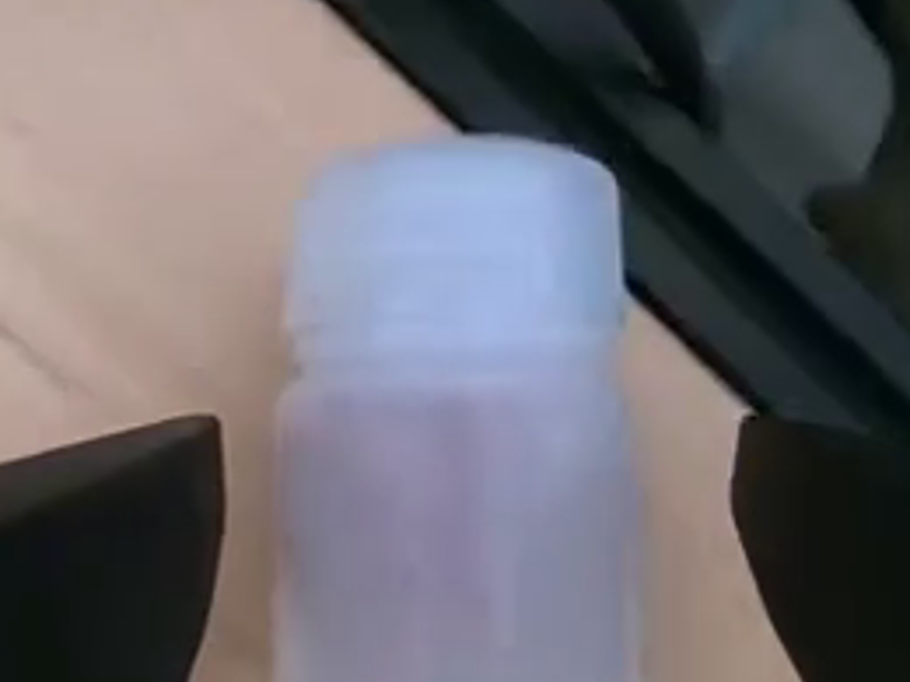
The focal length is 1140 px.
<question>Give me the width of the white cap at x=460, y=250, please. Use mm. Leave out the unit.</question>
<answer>18</answer>
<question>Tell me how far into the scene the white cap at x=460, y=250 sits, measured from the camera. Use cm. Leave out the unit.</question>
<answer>9.2</answer>
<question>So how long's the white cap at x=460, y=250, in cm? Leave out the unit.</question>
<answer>2.8</answer>
